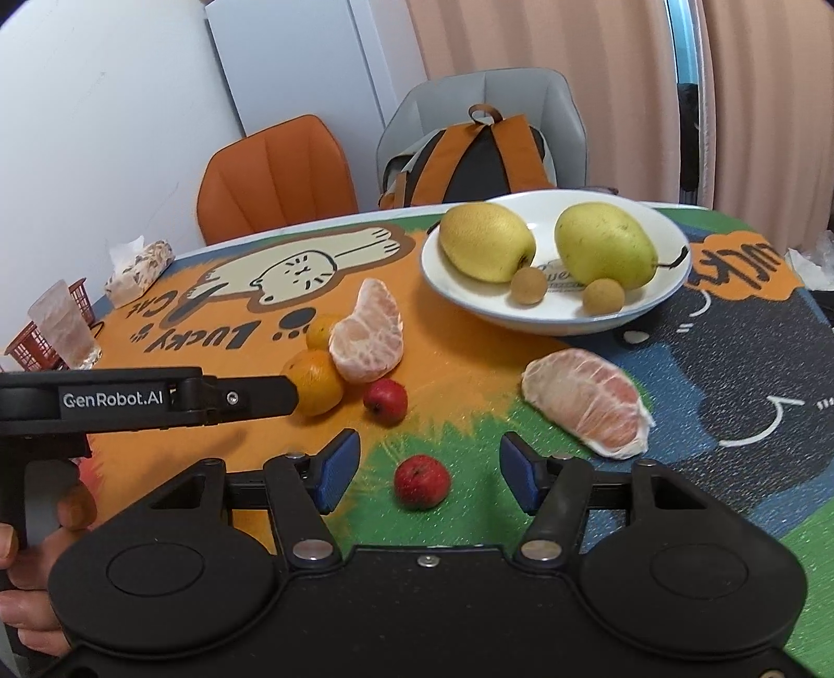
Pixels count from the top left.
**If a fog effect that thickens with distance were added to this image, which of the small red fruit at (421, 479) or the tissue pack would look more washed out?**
the tissue pack

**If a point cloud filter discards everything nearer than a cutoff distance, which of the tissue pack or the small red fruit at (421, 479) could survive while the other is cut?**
the tissue pack

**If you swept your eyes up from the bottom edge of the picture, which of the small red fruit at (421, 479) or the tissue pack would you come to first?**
the small red fruit

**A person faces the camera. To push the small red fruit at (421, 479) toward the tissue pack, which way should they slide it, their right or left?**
right

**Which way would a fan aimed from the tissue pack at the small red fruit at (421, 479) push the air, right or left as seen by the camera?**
right

